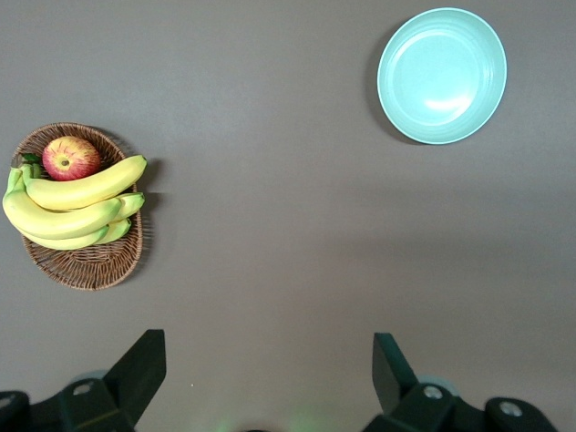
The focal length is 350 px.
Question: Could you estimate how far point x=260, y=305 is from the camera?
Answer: 64.1 centimeters

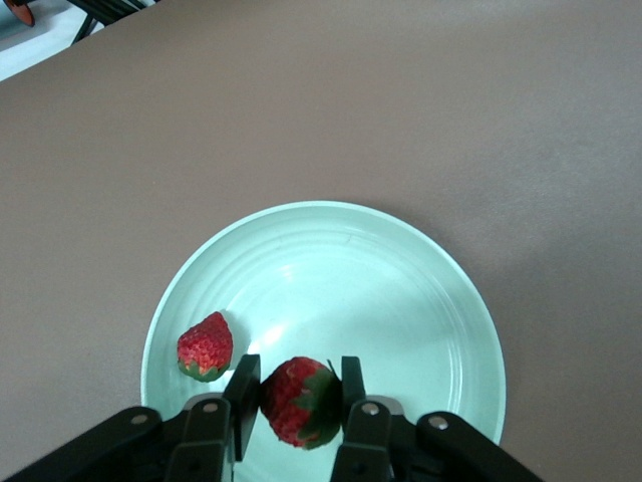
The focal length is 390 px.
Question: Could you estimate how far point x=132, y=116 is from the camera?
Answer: 26.4 centimeters

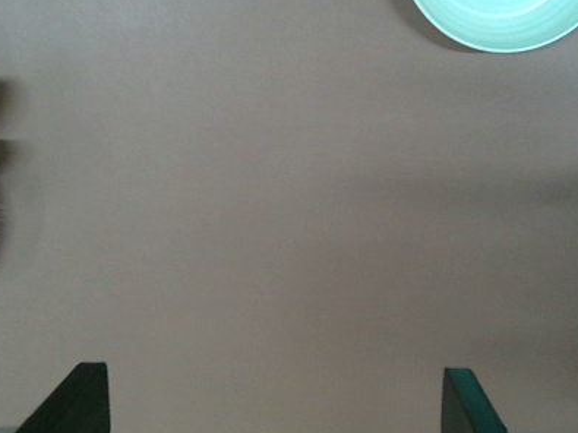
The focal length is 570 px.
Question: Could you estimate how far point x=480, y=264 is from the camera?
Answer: 57.5 centimeters

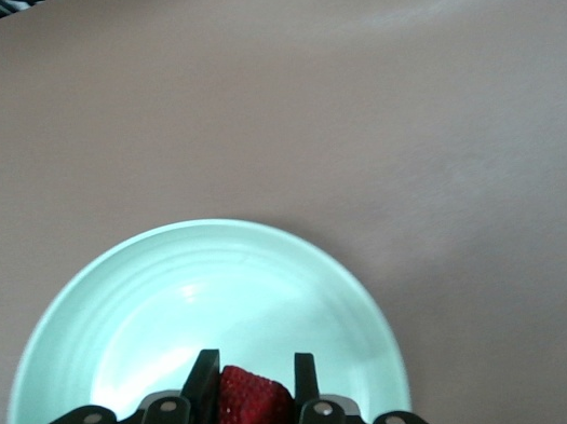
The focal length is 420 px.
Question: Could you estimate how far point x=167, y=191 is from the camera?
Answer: 25.2 centimeters

